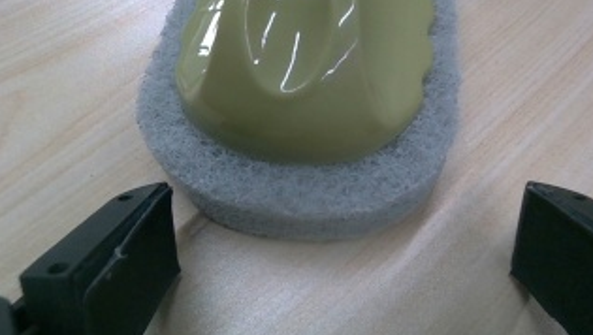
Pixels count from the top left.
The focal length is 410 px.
(1) What's the camera depth reading for the point at <411, 100>?
Solution: 93 millimetres
(2) Is the point at <415, 160> in excess of 200 millimetres from the lens?
Solution: no
(3) Is the point at <153, 219> farther from the camera than the point at <520, 79>?
Solution: no
